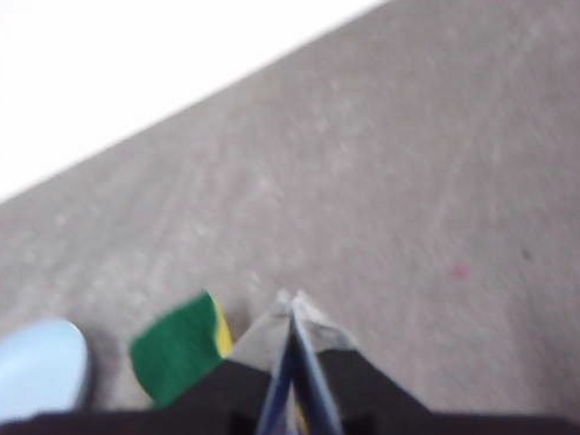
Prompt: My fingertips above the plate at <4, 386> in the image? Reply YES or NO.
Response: YES.

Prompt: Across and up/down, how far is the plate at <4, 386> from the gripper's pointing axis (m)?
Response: Left by 0.250 m, down by 0.238 m.

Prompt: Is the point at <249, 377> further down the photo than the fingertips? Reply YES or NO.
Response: YES.

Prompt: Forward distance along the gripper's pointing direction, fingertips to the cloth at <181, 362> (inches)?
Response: Approximately 5.9 in.

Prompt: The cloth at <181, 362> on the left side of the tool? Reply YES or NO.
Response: YES.

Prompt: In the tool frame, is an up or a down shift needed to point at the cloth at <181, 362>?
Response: Down.

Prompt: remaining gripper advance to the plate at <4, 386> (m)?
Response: Approximately 0.257 m.

